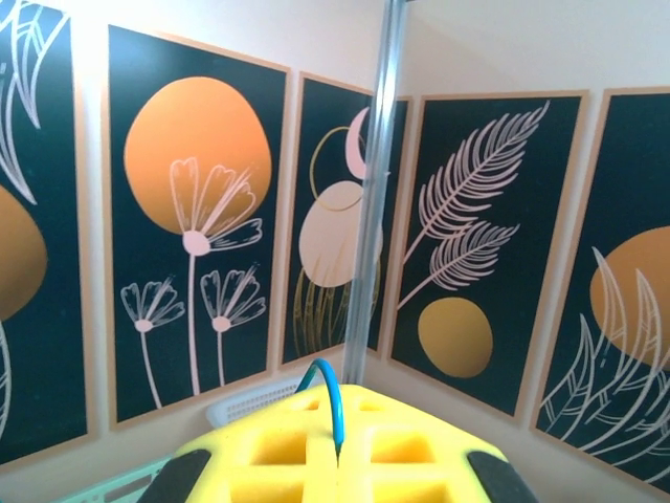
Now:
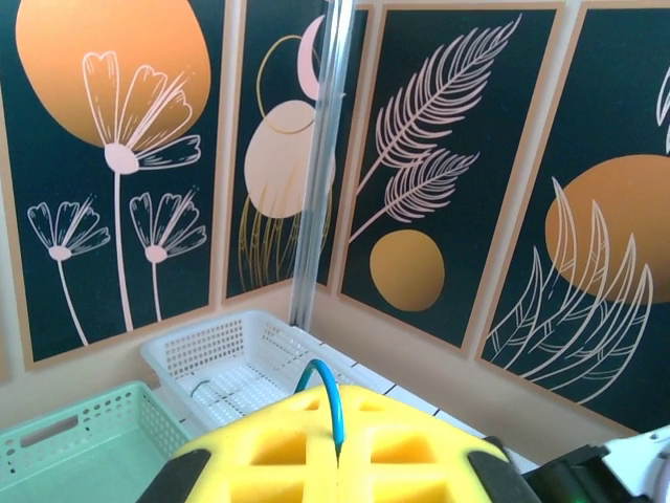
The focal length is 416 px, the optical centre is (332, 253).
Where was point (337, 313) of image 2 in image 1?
[388, 378]
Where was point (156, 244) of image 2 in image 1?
[222, 315]
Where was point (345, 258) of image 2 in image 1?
[395, 324]
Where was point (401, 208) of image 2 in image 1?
[446, 276]
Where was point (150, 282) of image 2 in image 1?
[215, 349]
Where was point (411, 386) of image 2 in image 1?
hidden
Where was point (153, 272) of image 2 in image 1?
[218, 341]
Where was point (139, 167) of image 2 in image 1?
[210, 248]
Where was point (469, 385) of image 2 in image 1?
[525, 456]
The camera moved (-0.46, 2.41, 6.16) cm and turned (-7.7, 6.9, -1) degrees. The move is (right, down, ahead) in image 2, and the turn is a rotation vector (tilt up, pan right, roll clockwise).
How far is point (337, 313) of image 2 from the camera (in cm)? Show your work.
Match in image 1: (388, 378)
Lens distortion: small
Without the rotation = (388, 378) rotated by (7.7, -6.9, 1) degrees = (335, 319)
Disparity in y = 319 − 313 = 6 px, too small to triangulate
Depth by eye ≈ 101.8 cm
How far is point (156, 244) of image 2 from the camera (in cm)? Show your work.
Match in image 1: (222, 315)
Lens distortion: small
Without the rotation = (222, 315) rotated by (7.7, -6.9, 1) degrees = (167, 258)
Disparity in y = 258 − 244 = 14 px
Pixels from centre = 258 − 253 = 5 px
Depth = (focal length × move down − pixels from centre × move ahead) ÷ disparity = (416 × 2.41 − 5 × 6.16) ÷ 14 = (1002.56 − 30.8) ÷ 14 = 971.76 ÷ 14 = 69.4 cm
